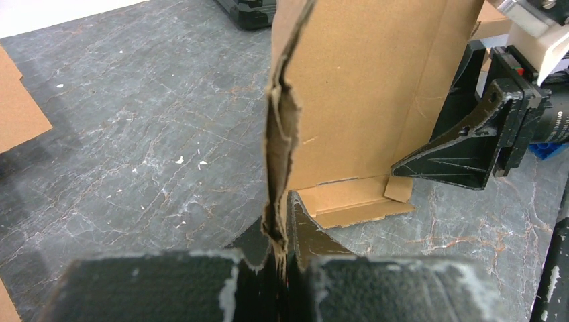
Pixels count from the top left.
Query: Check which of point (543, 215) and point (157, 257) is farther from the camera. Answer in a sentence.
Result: Point (543, 215), it's more distant.
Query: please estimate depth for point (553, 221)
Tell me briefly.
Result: Around 324 mm.
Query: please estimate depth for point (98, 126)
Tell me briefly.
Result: About 332 mm.
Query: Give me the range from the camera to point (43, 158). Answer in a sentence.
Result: Point (43, 158) sits about 297 mm away.
